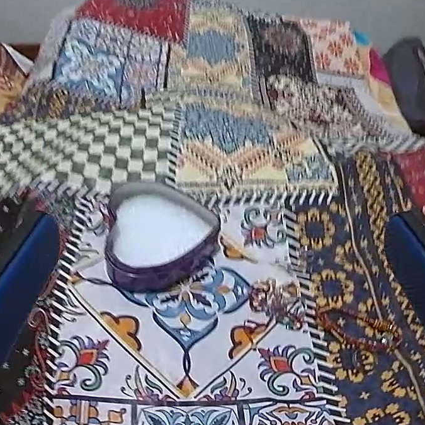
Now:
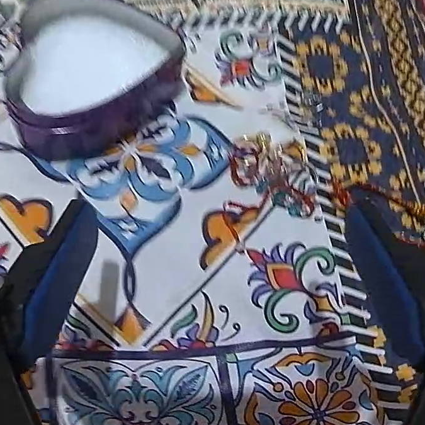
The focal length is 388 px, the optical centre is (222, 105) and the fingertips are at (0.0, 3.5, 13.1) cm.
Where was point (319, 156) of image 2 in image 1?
[309, 292]
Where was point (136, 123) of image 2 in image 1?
[189, 271]
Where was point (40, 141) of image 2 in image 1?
[126, 280]
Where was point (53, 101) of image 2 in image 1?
[135, 256]
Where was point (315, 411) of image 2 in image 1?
out of view
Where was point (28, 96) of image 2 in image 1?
[117, 251]
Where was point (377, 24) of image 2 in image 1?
[359, 193]
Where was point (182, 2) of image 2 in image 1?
[218, 185]
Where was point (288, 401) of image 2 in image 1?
out of view
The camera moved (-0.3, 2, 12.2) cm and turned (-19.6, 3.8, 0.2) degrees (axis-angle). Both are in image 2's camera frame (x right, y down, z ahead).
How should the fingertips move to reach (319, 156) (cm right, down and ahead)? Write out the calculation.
Match in image 1: (309, 292)
Lens distortion: too large to triangulate
Estimated depth: about 21.2 cm
Right of the camera: about 5.5 cm
Down from the camera: about 2.9 cm
Offset = (right, down, depth) - fingertips = (5.5, 2.9, 21.2) - (0.0, 3.5, 13.1) = (5.5, -0.6, 8.1) cm
Would closing now pinch that exact spot? no
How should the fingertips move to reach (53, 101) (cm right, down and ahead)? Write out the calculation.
Match in image 1: (135, 256)
Lens distortion: significant, but it mostly cancels in the depth
With the camera's turn undone = (135, 256) rotated by (19.6, -3.8, -0.2) degrees = (115, 118)
Shift in x = 115 - 53 = 62 px
Pixels from centre = 115 - 222 = -107 px
Depth = (focal length * move right - pixels from centre * move ahead) / shift = (388 * (-0.3) - (-107) * 12.2) / 62 = (-116.4 - (-1305.4)) / 62 = 1189 / 62 = 19.2 cm
Right of the camera: about -9.0 cm
Down from the camera: about -0.2 cm
Offset = (right, down, depth) - fingertips = (-9.0, -0.2, 19.2) - (0.0, 3.5, 13.1) = (-9.0, -3.7, 6.1) cm
Would closing now pinch that exact spot? no
